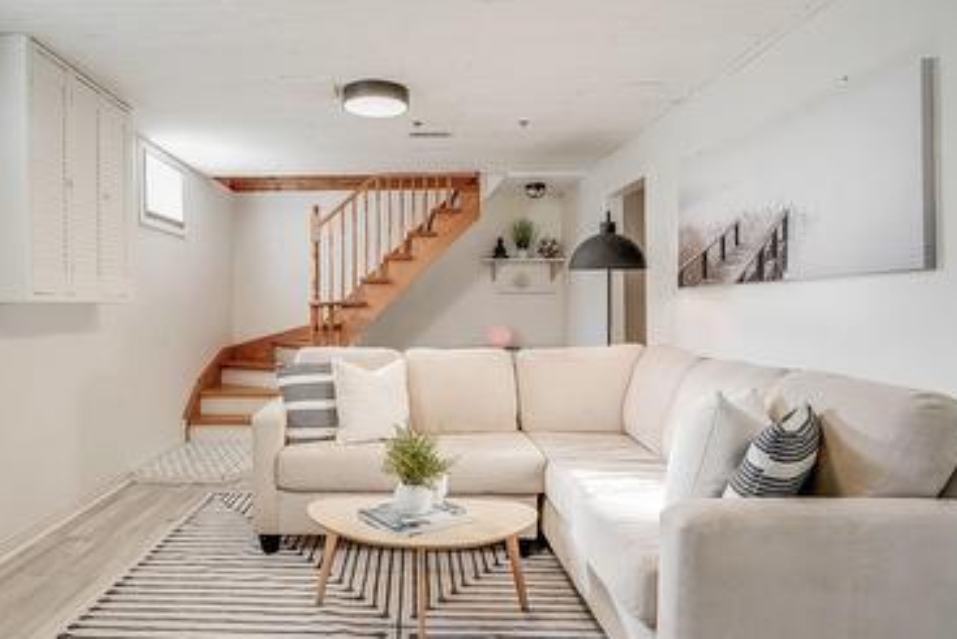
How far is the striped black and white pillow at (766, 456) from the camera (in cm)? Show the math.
Edges: (809, 404), (756, 498)
Physical span ≈ 30.0 cm
Apparent span = √((809 − 756)² + (498 − 404)²) = 108 px
Focal length ≈ 690 px
Depth = focal length × physical span ÷ apparent span = 690 × 30.0 ÷ 108 = 191.7 cm
